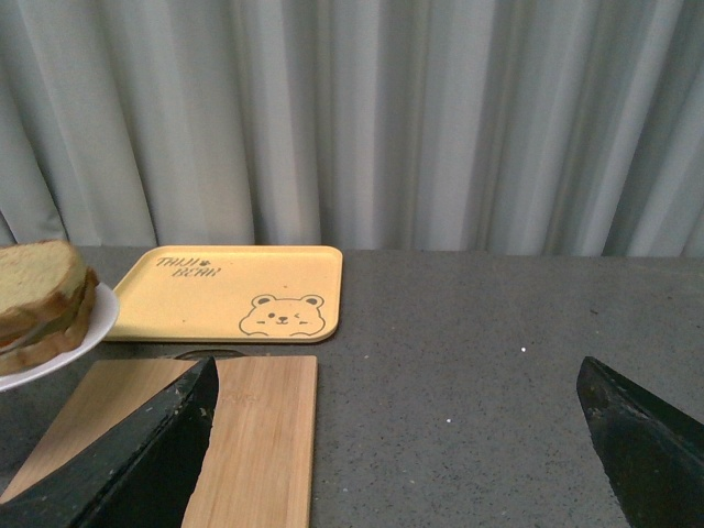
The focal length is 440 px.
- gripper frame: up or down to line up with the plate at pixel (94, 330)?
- down
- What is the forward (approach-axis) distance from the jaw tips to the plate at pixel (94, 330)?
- 22.2 centimeters
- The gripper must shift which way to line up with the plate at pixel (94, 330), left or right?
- left
